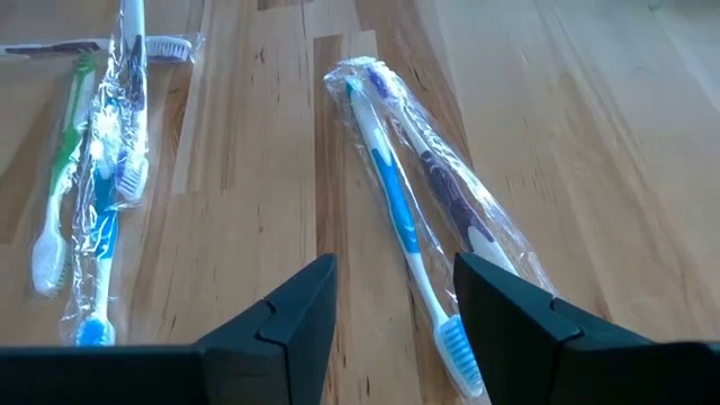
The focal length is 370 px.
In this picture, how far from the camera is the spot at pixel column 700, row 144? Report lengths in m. About 0.191m.
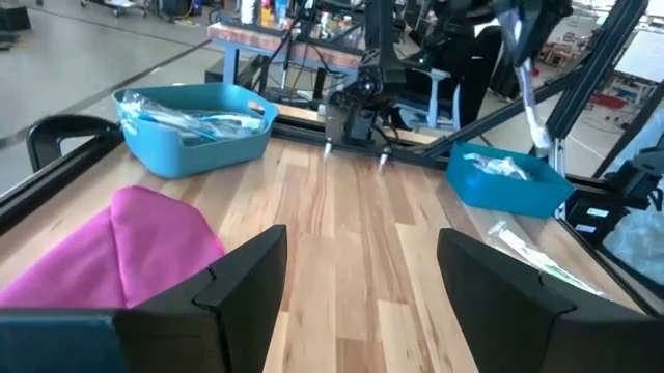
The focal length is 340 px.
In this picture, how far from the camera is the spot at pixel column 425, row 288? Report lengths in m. About 0.376m.
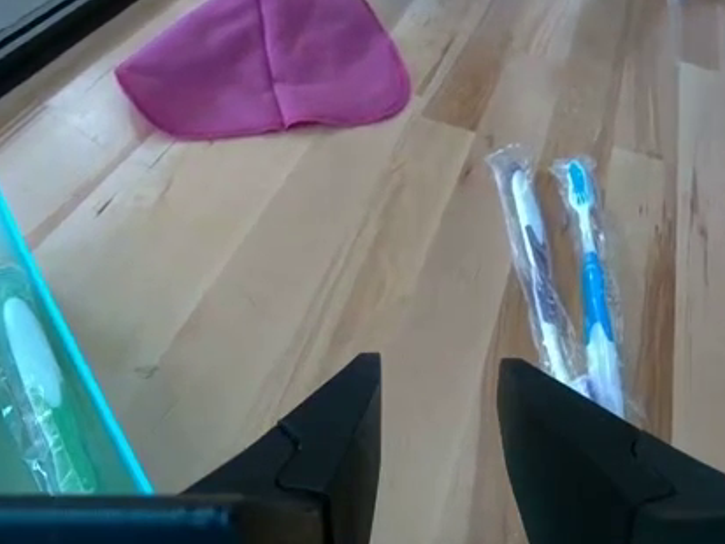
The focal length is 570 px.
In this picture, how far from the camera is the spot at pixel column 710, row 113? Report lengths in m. About 0.410m.
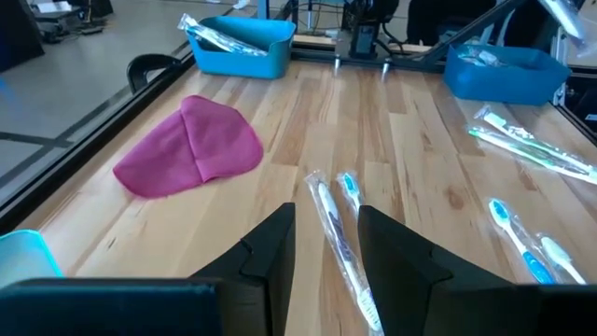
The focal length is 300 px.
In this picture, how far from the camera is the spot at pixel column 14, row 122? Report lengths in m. About 2.029m.
